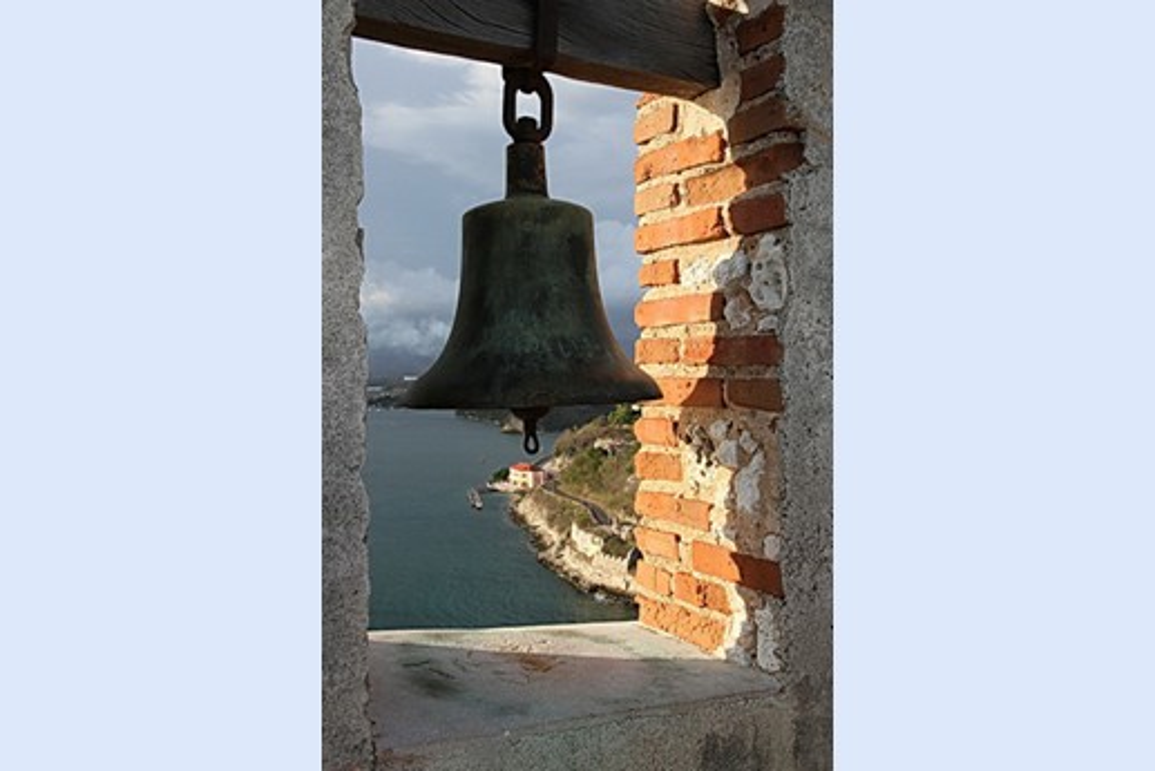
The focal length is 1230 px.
Tip to tip, the metal hanging ring at (512, 106) measures about 0.13 metres.
The object referred to as the bronze bell at (530, 311) is roughly 0.50 metres long.
At its longest, the bell lip at (528, 403) measures roughly 0.42 metres.
The metal hanging ring at (512, 106) is roughly 0.09 metres across.
